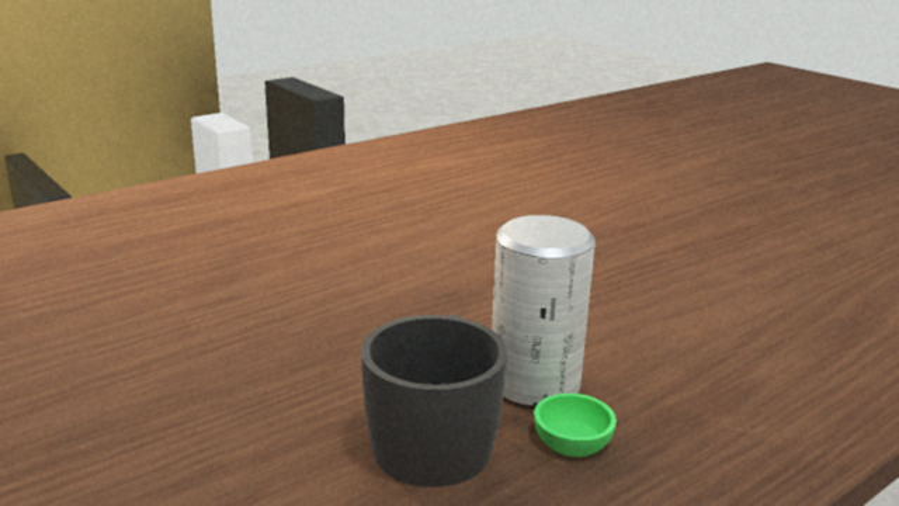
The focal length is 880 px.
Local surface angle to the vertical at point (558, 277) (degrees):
0°
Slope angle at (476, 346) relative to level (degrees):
89°
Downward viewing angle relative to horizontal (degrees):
24°
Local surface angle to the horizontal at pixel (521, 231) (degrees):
0°
